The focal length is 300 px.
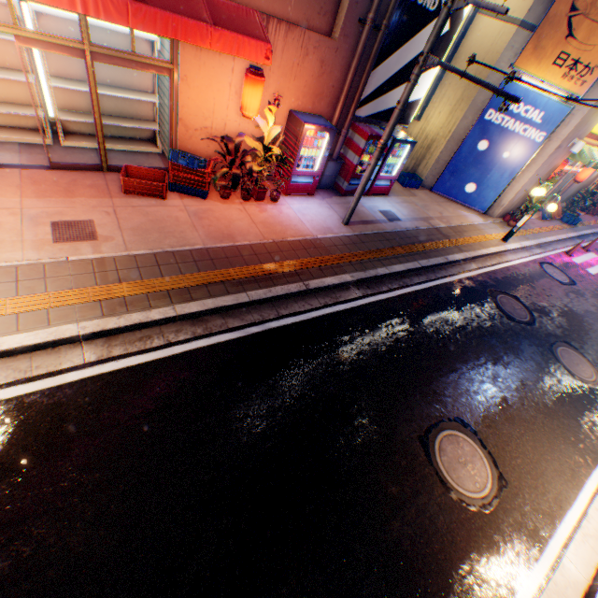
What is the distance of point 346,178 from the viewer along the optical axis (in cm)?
1004

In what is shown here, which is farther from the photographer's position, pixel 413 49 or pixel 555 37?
pixel 555 37

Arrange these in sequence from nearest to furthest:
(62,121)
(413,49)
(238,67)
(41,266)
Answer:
1. (41,266)
2. (238,67)
3. (62,121)
4. (413,49)

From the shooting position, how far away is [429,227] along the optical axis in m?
10.9

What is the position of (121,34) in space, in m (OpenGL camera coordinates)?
(-4.08, 6.11, -6.89)

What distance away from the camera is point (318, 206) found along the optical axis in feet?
30.9

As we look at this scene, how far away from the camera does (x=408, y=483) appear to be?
4.60 meters

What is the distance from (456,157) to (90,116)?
1280cm

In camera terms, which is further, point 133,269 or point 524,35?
point 524,35

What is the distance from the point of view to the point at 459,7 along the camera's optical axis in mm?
5547

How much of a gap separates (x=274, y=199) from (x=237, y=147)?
69.5 inches

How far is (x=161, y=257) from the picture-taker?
19.4 ft

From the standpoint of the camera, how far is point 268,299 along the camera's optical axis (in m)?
6.15

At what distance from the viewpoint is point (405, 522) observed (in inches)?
166

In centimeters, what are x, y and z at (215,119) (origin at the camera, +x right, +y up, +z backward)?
(-208, 447, -743)

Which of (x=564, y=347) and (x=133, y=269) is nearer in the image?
(x=133, y=269)

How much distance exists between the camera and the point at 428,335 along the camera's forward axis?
23.3 feet

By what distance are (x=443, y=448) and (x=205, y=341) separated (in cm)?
453

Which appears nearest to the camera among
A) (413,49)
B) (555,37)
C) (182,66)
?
(182,66)

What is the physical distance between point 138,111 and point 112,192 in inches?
117

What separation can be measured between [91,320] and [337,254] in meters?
5.56

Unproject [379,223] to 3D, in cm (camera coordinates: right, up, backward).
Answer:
(267, 248, -988)

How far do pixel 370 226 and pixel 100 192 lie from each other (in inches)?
287
